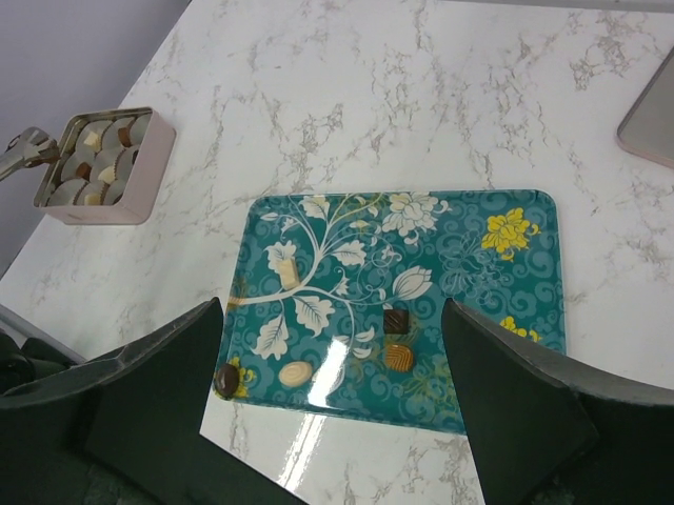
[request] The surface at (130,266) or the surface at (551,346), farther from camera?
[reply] The surface at (130,266).
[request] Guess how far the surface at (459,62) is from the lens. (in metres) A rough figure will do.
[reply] 0.58 metres.
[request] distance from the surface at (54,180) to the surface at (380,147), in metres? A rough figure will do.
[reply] 0.54 metres.
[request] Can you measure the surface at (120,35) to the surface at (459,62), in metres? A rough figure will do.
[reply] 0.65 metres.
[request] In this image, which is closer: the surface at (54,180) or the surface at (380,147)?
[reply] The surface at (380,147).
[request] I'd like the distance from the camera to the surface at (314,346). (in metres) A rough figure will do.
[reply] 0.47 metres.
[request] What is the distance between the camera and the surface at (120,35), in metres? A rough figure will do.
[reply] 0.79 metres.
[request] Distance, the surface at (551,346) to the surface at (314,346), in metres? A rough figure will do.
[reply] 0.25 metres.
